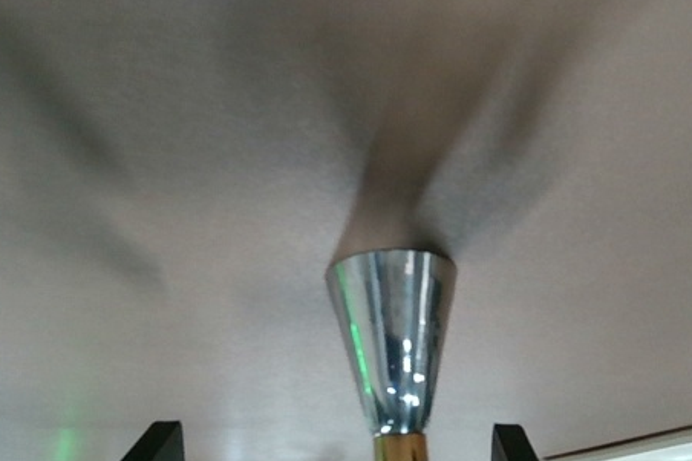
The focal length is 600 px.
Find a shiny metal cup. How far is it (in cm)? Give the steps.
Pixel: (391, 294)
Edge pixels: (391, 250), (391, 432)
Apparent span = 432 - 250 = 182 px
Physical span ≈ 4.9 cm
Distance = focal length * physical span / apparent span = 600 * 4.9 / 182 = 16.2 cm
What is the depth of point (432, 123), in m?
0.11
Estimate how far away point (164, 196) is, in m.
0.14
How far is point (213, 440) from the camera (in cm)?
47.7
